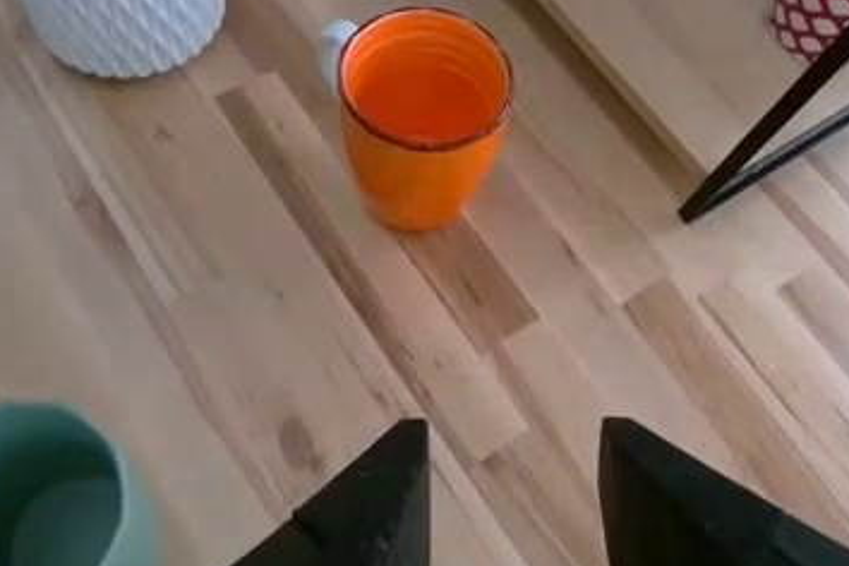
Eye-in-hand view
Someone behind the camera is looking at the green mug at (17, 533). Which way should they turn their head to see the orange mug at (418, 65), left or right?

Right.

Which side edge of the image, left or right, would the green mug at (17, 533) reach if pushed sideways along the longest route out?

Right.

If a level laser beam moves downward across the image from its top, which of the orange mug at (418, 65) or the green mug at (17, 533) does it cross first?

The orange mug.

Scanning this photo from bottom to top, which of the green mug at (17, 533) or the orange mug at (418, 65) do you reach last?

The orange mug.

